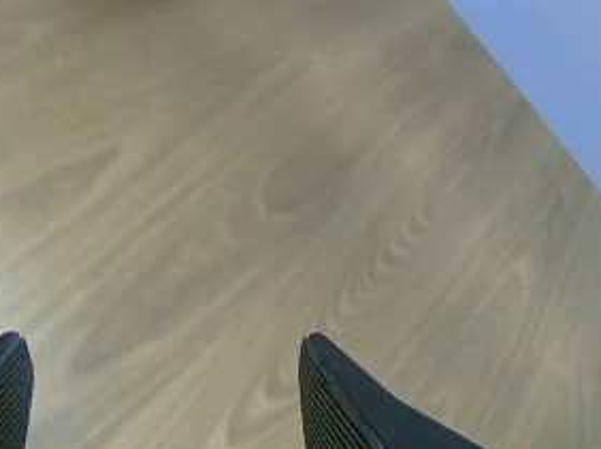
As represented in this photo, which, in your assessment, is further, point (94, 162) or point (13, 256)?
point (94, 162)

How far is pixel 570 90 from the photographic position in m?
0.755

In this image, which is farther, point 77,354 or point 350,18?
point 350,18

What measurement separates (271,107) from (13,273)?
218 millimetres

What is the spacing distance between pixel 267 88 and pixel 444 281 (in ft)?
0.529

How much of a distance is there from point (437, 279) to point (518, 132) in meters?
0.231

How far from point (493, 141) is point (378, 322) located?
10.13 inches

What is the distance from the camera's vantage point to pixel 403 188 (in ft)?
1.802

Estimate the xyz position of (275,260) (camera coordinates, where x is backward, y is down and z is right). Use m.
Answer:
(-0.435, 0.019, -0.014)

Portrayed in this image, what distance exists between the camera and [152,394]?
0.343 meters

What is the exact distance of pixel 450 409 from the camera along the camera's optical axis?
469mm

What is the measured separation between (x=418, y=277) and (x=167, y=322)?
193 millimetres

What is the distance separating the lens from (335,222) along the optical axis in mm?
486

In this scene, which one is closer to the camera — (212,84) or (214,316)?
(214,316)

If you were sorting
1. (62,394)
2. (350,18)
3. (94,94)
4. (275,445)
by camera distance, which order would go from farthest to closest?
(350,18)
(94,94)
(275,445)
(62,394)

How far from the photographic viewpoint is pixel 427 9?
0.712 m

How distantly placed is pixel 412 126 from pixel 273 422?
283 millimetres

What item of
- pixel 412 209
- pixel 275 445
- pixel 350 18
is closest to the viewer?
pixel 275 445

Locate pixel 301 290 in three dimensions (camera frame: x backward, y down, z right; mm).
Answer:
(-437, 34, 0)

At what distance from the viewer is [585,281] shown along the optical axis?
2.135ft

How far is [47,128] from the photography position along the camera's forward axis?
1.234ft

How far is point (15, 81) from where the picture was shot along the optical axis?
377mm

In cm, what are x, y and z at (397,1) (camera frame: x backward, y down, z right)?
(-68.3, -17.8, 7.5)
